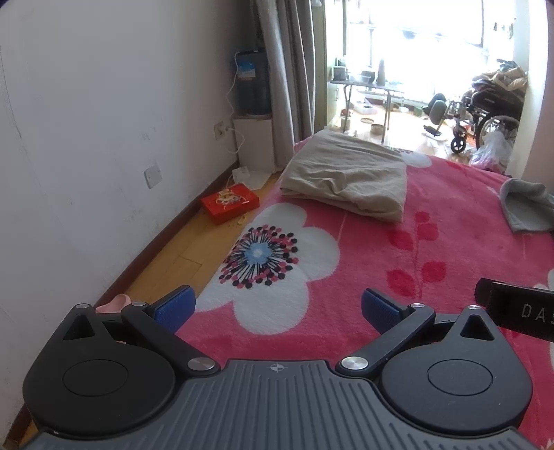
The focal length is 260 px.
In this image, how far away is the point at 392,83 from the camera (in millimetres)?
1692

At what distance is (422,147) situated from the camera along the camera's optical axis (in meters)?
1.904

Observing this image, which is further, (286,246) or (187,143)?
(187,143)

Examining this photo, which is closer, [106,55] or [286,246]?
[286,246]

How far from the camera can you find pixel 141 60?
2.455 feet

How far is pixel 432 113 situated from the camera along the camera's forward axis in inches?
73.61

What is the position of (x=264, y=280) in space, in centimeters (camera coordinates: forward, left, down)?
(34.3, 2.0, 7.3)

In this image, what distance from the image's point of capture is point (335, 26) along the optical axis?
1.647m

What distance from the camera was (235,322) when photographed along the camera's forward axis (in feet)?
0.968

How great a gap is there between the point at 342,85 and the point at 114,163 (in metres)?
1.800

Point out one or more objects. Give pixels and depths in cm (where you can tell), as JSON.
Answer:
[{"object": "folded beige garment", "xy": [350, 180], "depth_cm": 44.4}, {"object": "grey garment", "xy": [526, 204]}, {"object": "water dispenser", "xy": [253, 87]}, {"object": "red box", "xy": [230, 204], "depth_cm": 127.1}, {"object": "white wall", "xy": [87, 138], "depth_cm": 66.2}]

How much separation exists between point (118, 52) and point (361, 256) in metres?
1.008

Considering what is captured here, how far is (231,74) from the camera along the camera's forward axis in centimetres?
127.9

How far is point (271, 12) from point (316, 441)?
1.521 m

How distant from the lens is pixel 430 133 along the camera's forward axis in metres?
1.941

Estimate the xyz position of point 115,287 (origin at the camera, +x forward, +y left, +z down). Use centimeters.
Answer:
(89.1, 67.3, 25.2)

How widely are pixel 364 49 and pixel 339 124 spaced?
1307 millimetres

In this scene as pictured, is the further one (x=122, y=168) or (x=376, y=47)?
(x=376, y=47)
